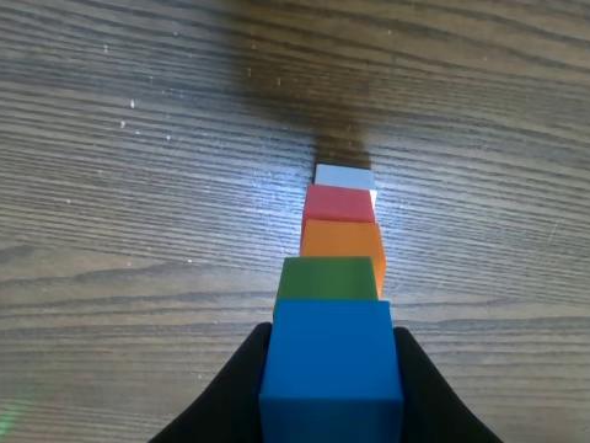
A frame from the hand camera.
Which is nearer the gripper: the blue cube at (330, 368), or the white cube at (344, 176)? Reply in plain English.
The blue cube sits closer.
